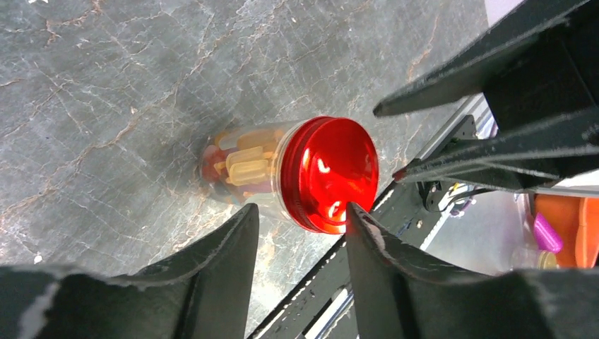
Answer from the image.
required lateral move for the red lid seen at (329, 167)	right
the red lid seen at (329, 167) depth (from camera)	0.154 m
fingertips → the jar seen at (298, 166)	0.021 m
